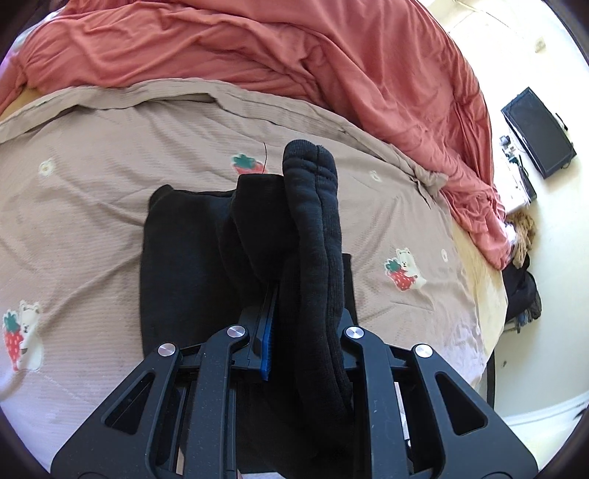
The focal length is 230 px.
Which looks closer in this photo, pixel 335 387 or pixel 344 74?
pixel 335 387

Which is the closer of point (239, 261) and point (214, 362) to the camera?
point (214, 362)

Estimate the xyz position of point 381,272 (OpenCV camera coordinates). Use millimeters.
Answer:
(141, 60, 344)

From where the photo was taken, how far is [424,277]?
38.0 centimetres

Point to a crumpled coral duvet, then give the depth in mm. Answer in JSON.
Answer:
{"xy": [257, 43], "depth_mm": 287}

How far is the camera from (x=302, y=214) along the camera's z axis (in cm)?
9.2

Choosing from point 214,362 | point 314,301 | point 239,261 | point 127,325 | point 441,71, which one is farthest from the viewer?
point 441,71

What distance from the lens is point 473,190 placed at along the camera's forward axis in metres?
0.600

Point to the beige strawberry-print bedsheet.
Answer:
(91,205)

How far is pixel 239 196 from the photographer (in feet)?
0.368

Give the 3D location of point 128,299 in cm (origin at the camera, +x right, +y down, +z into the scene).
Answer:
(-16.3, 6.4, 17.3)

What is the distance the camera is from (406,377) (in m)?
0.062

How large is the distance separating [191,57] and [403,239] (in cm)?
51.3

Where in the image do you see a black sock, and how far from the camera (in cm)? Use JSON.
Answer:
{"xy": [313, 228], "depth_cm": 9.1}

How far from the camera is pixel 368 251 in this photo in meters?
0.349

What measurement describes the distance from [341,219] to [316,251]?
270mm

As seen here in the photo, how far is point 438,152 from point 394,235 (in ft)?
1.146

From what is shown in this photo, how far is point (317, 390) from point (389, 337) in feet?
0.946

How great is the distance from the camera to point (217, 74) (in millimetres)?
313

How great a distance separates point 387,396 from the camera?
1.89 inches
